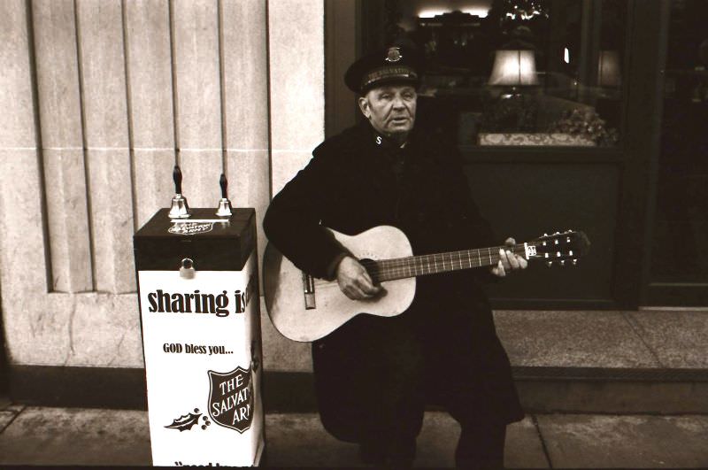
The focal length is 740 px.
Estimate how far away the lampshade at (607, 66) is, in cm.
441.8
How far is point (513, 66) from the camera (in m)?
4.465
